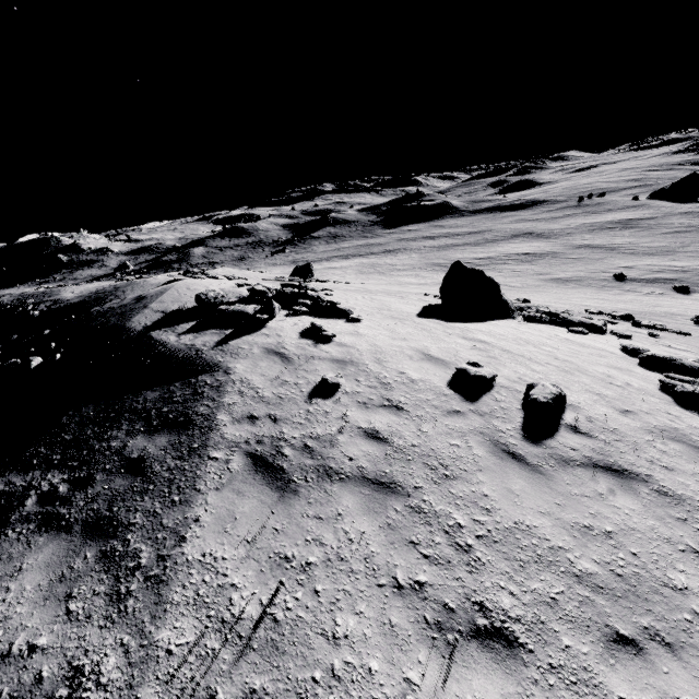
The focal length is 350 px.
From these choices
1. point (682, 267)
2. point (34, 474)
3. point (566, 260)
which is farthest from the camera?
point (566, 260)

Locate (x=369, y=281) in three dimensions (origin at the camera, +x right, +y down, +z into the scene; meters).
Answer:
(2.48, -8.39, 42.97)

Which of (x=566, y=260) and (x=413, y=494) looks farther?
(x=566, y=260)

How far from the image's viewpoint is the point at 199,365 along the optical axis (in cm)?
870

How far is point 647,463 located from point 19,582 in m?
9.80

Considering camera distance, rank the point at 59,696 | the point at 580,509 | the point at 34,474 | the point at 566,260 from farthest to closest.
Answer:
the point at 566,260 → the point at 34,474 → the point at 580,509 → the point at 59,696

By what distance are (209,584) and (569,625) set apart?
159 inches

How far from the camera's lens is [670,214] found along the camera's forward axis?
68.9 m

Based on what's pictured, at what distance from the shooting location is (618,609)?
4.00 m

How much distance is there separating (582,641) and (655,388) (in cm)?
836

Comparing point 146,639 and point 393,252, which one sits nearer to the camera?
point 146,639

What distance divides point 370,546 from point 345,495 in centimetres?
86

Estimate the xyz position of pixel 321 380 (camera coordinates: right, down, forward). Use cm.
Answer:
(-65, 72, 811)

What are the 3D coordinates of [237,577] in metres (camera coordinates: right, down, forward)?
(-1.31, 2.67, 4.10)

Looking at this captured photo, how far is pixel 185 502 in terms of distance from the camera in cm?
502

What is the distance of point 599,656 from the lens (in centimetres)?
359

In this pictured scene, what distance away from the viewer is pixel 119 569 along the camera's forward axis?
431 centimetres

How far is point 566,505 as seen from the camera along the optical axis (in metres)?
5.31

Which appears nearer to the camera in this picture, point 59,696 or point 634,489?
point 59,696

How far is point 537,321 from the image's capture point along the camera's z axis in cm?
1661

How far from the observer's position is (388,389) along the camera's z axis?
800 cm

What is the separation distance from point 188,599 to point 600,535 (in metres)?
5.36

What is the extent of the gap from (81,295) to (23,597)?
33.1 metres
